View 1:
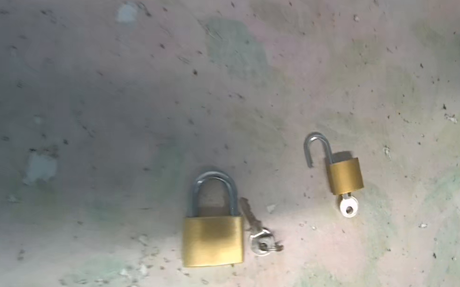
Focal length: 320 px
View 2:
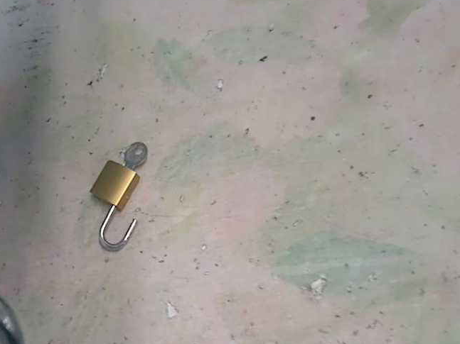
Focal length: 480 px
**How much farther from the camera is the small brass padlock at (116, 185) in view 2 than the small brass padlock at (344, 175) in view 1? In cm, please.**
5.1

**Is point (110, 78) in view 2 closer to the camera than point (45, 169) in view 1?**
No.

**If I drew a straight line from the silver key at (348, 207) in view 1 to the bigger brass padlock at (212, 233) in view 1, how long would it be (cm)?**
9.1

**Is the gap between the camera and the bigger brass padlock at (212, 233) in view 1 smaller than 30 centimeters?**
Yes.

